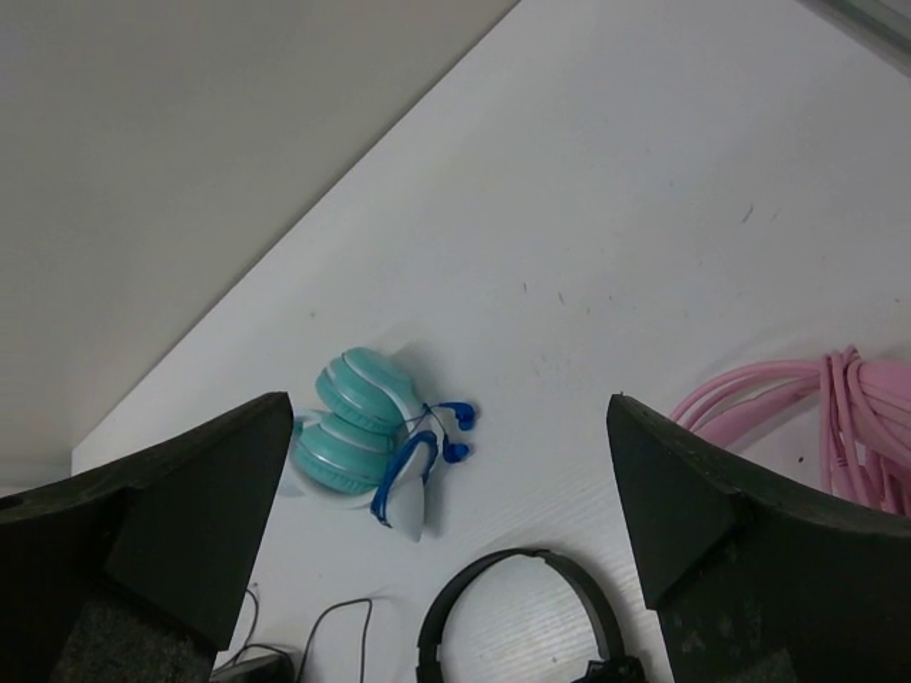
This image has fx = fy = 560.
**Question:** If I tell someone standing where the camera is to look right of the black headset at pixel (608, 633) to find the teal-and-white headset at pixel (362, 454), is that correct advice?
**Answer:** no

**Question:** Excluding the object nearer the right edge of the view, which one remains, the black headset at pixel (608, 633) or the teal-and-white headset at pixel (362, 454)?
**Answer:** the teal-and-white headset

